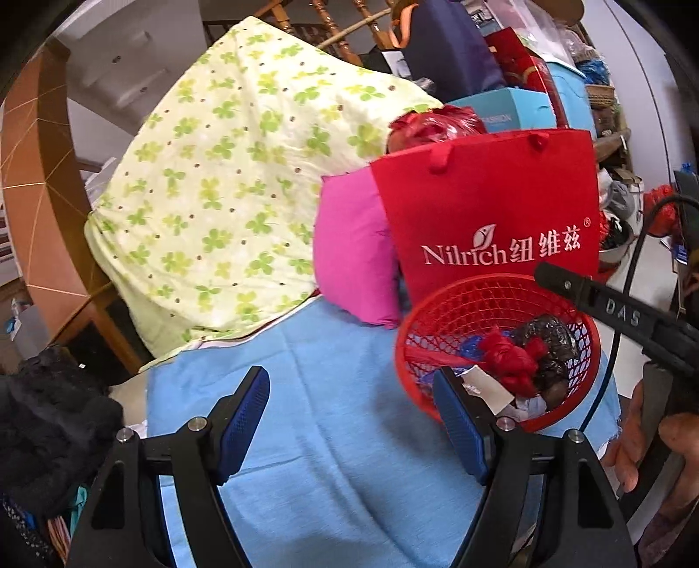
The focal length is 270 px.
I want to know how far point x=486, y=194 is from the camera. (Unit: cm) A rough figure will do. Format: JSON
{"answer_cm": 28}

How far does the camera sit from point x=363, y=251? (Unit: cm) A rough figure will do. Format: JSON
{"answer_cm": 55}

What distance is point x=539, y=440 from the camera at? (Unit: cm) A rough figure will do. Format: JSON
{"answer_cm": 6}

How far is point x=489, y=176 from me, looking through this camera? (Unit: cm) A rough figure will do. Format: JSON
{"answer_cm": 27}

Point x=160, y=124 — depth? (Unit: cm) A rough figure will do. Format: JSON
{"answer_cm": 77}

